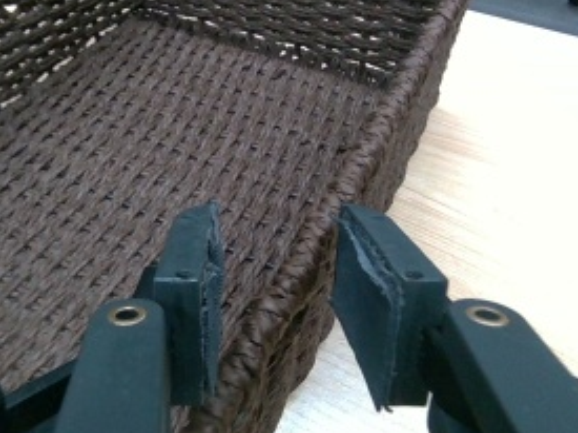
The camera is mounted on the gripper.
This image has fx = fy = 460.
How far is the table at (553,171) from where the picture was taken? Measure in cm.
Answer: Close to 31.3 cm.
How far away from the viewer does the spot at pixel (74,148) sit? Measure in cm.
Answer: Estimated at 26.4 cm.
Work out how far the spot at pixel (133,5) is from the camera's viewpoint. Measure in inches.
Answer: I'd estimate 13.5 in.
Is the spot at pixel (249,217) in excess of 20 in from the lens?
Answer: no
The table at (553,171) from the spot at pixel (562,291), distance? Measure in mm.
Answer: Approximately 93 mm.
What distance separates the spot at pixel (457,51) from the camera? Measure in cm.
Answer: Close to 39.2 cm.
